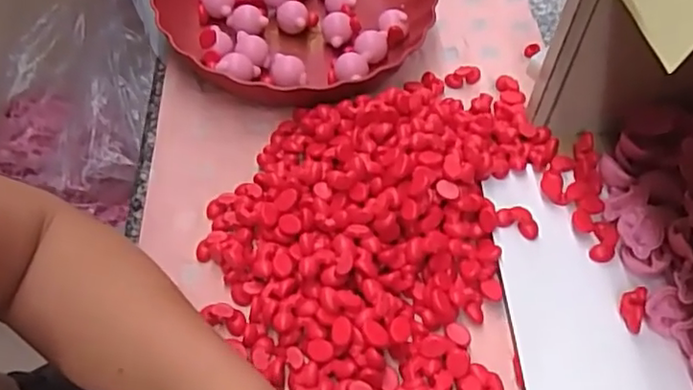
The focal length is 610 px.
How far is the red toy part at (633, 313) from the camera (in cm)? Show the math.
Opposite edges: (639, 286), (632, 334)
Real span ≈ 3.1 cm
Apparent span = √((639 - 632)² + (334 - 286)²) = 49 px
Depth = focal length · real span / apparent span = 610 · 3.1 / 49 = 38.6 cm
